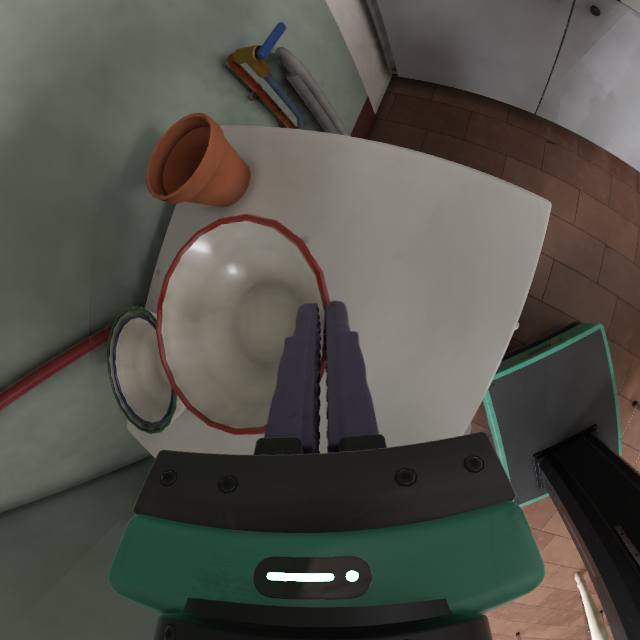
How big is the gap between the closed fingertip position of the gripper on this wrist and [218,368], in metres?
0.119

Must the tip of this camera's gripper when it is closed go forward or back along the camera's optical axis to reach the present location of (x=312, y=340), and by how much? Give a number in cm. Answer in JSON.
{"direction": "back", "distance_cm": 4.1}

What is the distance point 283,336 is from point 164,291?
0.104m

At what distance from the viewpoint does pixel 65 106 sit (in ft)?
0.645

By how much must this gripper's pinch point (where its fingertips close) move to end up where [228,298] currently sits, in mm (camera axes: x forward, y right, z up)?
(78, -81, 16)

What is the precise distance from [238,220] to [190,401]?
0.450 ft

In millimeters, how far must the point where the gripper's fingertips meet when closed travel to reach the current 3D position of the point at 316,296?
38

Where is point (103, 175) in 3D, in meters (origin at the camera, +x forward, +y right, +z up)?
(0.302, -0.307, 0.205)

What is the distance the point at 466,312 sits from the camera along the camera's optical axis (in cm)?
25.8

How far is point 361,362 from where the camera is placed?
108 millimetres

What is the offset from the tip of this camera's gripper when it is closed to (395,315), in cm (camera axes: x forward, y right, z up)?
(11.5, 7.3, 0.2)

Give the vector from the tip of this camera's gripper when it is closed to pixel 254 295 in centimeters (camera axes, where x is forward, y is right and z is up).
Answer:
(7.7, -5.7, 1.8)

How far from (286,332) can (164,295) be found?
10.4 cm

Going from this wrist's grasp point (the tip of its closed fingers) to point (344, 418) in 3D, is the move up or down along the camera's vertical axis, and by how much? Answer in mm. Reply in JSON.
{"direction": "down", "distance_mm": 31}

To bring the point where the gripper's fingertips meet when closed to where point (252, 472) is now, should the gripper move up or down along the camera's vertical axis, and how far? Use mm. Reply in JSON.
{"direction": "down", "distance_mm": 35}

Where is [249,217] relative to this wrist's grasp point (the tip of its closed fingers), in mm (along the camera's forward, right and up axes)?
(11, -47, 64)

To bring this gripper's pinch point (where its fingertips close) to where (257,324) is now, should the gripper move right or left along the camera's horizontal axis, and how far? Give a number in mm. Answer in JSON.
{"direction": "left", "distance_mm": 54}

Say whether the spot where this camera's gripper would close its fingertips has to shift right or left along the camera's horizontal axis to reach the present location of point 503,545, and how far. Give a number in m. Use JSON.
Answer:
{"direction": "right", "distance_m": 0.030}

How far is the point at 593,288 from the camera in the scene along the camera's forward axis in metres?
0.698

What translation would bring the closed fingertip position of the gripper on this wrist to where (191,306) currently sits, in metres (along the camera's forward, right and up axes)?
(0.066, -0.111, 0.009)
